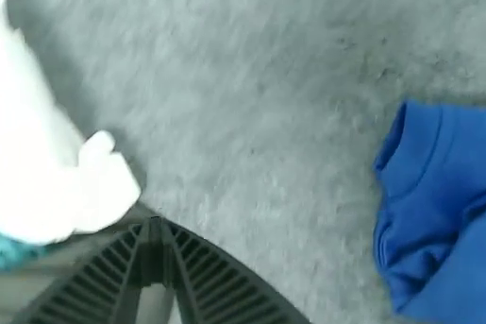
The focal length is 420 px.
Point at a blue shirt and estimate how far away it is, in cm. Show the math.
Location: (432, 161)
Endpoints: (432, 106), (432, 321)
Apparent size = 321 - 106 = 215 px
True size ≈ 11.5 cm
Depth = focal length × true size / apparent size = 420 × 11.5 / 215 = 22.5 cm
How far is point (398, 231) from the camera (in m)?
0.234
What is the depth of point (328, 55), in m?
0.253
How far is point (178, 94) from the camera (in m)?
0.263
